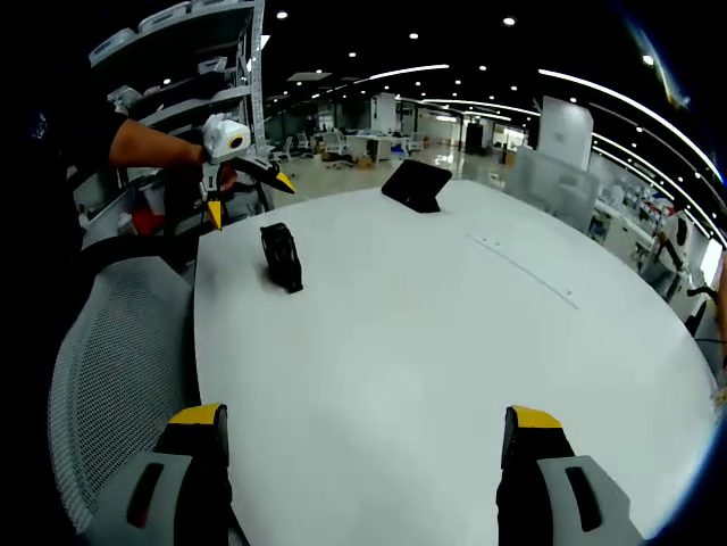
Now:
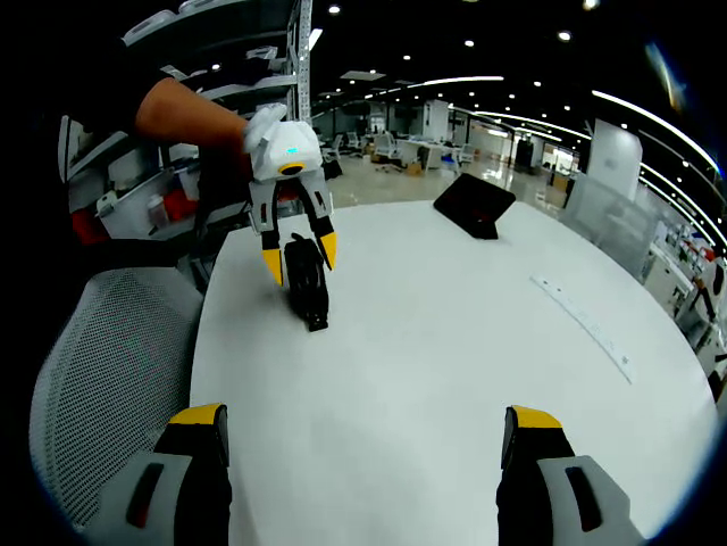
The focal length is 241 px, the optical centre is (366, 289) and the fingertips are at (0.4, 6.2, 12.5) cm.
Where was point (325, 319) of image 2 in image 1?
[300, 283]
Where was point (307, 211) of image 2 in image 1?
[266, 208]
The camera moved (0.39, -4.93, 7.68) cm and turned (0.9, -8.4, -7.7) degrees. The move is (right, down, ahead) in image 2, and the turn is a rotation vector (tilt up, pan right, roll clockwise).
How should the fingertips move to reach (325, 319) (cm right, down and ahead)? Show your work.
Same point in image 1: (300, 283)
Lens distortion: small
Without the rotation = (300, 283) rotated by (-0.9, 8.4, 7.7) degrees = (338, 281)
Parallax in y = 281 − 319 = -38 px
Pixels from centre = 281 − 289 = -8 px
Depth = (focal length × move down − pixels from centre × move ahead) / parallax = (241 × (-4.93) − (-8) × 7.68) / (-38) = (-1188.13 − (-61.44)) / (-38) = -1126.69 / (-38) = 29.6 cm
Right of the camera = (x − centre x) × depth / focal length = (325 − 366) × 29.6 / 241 = -5.0 cm
Down from the camera = (y − centre y) × depth / focal length = (319 − 289) × 29.6 / 241 = 3.7 cm
From the fingertips = (right, down, depth) − fingertips = (-5.0, 3.7, 29.6) − (0.4, 6.2, 12.5) = (-5.4, -2.5, 17.1) cm
Between the fingers? no
